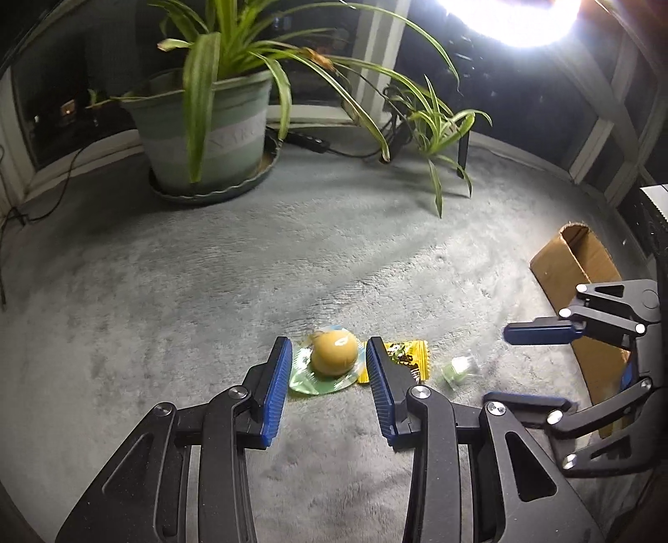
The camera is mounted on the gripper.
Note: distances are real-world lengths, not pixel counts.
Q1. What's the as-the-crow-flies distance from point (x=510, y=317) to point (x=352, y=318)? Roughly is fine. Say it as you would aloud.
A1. sixteen centimetres

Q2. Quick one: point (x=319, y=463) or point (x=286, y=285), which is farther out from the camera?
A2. point (x=286, y=285)

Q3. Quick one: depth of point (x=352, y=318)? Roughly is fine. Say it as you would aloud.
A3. eighteen centimetres

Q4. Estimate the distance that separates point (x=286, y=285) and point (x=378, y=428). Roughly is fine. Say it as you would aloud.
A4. twelve centimetres

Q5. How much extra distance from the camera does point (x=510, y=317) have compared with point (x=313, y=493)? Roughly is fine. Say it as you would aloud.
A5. nine centimetres

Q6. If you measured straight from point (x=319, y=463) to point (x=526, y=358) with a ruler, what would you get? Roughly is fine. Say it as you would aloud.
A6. nineteen centimetres

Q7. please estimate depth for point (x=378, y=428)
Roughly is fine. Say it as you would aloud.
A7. thirteen centimetres

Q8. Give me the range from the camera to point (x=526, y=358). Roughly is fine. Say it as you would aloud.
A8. seventeen centimetres

